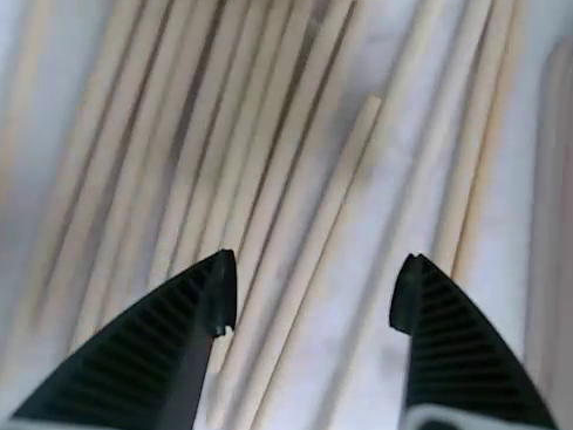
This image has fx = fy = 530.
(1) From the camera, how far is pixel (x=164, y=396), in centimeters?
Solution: 8.6 cm
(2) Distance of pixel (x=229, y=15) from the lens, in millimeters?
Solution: 136 mm
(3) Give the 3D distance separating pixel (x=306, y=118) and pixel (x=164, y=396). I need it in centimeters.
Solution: 8.5 cm
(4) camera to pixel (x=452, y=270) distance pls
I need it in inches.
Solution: 6.2 in
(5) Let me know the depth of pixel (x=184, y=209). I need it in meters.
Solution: 0.146 m
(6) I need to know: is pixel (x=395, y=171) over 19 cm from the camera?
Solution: No
